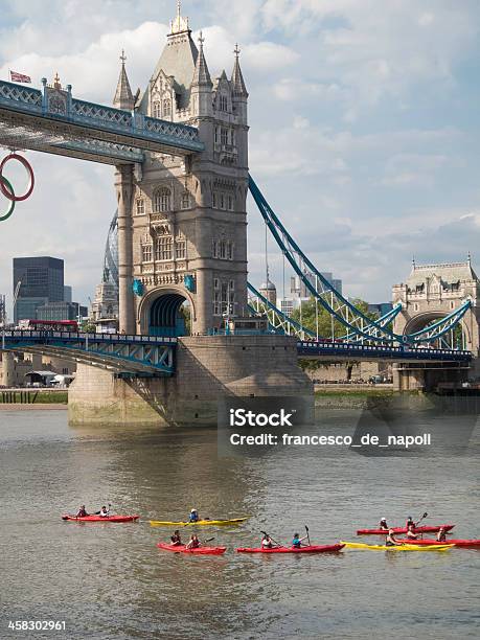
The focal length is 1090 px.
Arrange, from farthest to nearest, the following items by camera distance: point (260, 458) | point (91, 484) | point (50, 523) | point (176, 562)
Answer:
point (260, 458)
point (91, 484)
point (50, 523)
point (176, 562)

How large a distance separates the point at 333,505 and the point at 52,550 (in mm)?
15803

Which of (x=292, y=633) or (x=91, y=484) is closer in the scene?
(x=292, y=633)

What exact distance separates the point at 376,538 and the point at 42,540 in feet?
48.9

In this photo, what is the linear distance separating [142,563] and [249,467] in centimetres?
2883

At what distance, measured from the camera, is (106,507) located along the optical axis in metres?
53.4

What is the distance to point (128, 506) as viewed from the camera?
57.1 meters

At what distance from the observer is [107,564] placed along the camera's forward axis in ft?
145

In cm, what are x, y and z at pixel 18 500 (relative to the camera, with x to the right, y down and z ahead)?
(-1213, 987, 5962)

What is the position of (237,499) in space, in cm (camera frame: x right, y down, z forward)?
(-11, 970, 5894)

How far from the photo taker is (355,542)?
47000 millimetres

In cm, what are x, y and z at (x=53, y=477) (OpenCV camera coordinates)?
(-1172, 991, 6862)

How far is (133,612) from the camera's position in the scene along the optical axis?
37.2m

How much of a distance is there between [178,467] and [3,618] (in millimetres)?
35922

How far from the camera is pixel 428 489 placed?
200 feet

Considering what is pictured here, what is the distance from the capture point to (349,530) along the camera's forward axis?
49281mm

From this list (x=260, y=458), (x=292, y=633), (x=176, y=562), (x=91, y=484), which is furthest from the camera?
(x=260, y=458)

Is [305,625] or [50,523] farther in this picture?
[50,523]

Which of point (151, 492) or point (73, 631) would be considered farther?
point (151, 492)

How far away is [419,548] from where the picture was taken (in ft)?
150

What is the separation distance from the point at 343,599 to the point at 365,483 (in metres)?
25.9

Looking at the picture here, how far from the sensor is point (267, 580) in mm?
41312

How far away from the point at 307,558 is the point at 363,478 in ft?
73.3
